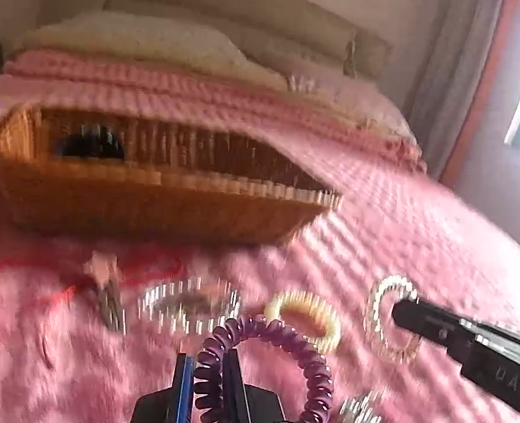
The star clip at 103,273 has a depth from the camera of 20cm.
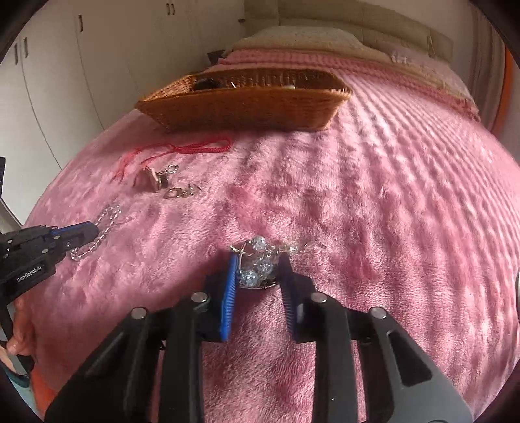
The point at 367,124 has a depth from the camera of 26cm.
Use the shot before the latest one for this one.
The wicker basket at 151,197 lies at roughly 23cm from the camera.
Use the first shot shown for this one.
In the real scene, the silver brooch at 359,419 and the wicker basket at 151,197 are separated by 19cm, point to point.
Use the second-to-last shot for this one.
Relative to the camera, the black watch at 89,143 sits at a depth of 27cm.
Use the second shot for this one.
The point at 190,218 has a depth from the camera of 15cm.
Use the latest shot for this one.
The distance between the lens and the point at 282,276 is 10cm.
